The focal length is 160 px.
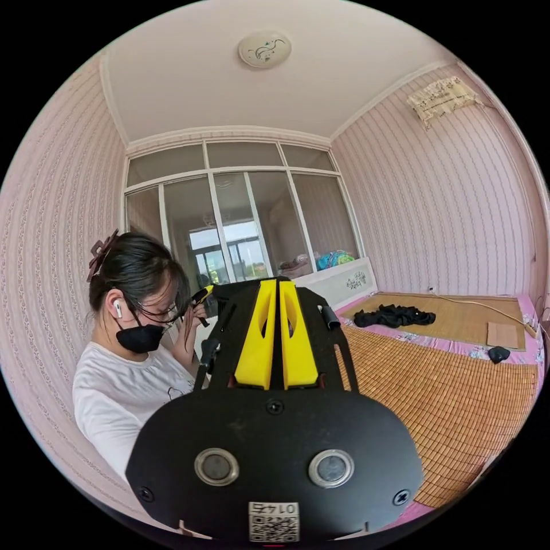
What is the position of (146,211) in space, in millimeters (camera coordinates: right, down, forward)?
(-1483, -786, 1391)

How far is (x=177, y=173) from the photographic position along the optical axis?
142.2cm

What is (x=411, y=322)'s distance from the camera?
1.07m

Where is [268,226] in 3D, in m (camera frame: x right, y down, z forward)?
(-0.078, -0.625, 1.812)

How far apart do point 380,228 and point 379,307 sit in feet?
3.64

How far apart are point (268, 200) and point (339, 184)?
1268 mm

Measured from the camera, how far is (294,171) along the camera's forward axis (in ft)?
6.15

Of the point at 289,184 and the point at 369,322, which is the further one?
the point at 289,184

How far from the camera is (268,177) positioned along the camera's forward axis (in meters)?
1.81

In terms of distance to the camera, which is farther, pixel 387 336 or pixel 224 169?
pixel 224 169

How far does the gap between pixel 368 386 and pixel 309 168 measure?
100.21 inches

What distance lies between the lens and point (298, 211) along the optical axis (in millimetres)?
1880

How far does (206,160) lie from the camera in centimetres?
150.6

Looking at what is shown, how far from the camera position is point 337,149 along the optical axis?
195.6cm

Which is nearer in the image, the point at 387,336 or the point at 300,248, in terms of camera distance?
the point at 387,336

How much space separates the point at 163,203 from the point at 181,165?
20.79 inches

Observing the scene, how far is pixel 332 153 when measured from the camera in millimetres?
2076

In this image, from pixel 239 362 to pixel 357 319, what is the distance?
5.429 feet

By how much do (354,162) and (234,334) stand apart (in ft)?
8.97

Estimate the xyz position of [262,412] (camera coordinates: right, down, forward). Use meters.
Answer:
(-0.004, 0.043, 0.041)

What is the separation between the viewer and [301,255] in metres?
1.92
